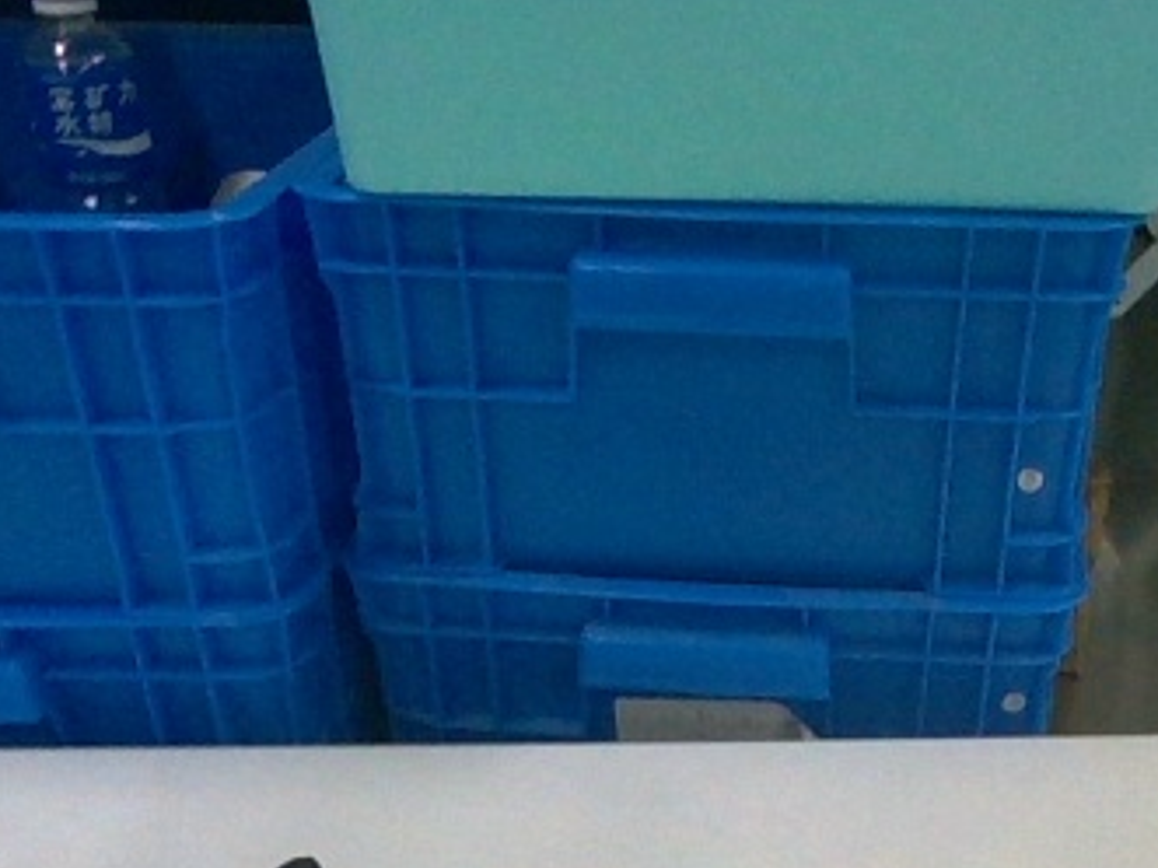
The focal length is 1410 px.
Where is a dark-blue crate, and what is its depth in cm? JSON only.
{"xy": [683, 393], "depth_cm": 54.8}
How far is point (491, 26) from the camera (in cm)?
47.1
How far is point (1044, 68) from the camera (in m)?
0.481
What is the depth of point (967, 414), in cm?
54.9
